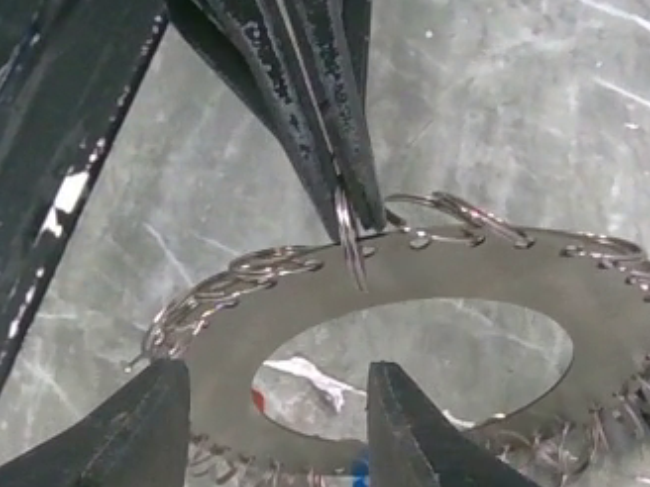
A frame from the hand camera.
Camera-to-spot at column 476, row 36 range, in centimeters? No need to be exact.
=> 35
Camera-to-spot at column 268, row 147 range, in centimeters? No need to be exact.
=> 35
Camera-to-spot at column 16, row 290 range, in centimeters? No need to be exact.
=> 35
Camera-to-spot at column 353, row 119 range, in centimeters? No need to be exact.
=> 16
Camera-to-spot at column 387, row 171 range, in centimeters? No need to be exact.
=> 34
